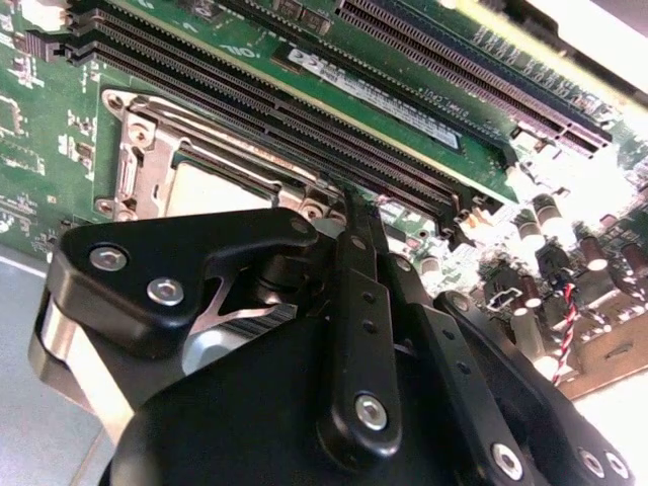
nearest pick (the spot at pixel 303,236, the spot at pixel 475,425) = The spot at pixel 475,425
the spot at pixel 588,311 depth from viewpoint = 15.8 cm
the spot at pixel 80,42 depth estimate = 12.0 cm
